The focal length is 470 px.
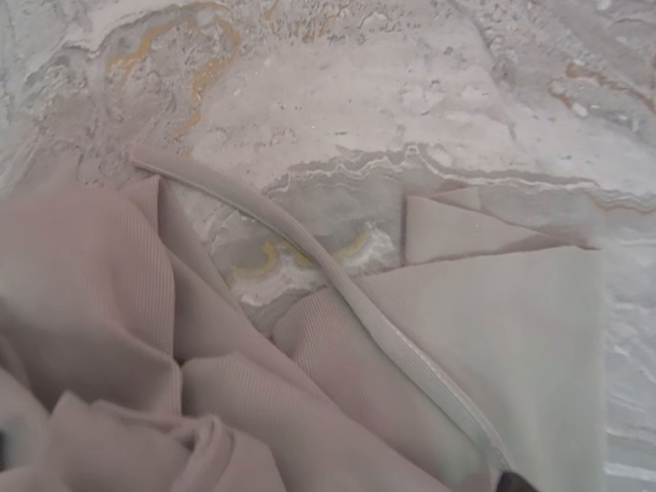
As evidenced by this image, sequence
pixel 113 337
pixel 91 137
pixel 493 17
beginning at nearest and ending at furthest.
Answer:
pixel 113 337, pixel 91 137, pixel 493 17

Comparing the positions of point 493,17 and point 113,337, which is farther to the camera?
point 493,17

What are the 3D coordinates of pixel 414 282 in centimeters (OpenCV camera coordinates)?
(3.0, 1.2, 17.8)

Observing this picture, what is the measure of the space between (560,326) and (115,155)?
17.4cm

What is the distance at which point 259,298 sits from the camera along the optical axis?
17.2 cm

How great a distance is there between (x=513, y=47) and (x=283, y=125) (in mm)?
93

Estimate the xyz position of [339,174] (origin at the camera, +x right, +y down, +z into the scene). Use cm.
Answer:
(0.3, -2.6, 17.9)

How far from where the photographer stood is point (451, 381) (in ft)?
0.57

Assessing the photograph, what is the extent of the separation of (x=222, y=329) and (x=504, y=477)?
9.0 cm

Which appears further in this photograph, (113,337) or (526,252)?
(526,252)

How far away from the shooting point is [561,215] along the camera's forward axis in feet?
0.61

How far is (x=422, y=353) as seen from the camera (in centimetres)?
17.5

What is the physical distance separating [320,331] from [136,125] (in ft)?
0.33

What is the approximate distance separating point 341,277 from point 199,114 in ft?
0.26

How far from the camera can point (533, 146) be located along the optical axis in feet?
0.62

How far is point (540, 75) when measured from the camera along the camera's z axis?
0.627 ft

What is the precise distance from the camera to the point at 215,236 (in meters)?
0.17

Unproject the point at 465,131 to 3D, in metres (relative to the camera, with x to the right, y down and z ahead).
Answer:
(0.050, -0.041, 0.186)

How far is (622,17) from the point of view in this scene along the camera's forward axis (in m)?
0.20

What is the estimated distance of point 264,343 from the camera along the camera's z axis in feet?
0.52

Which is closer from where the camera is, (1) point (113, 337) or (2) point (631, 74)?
(1) point (113, 337)

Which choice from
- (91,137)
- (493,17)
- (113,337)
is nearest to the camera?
(113,337)

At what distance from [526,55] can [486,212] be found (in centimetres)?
6.0
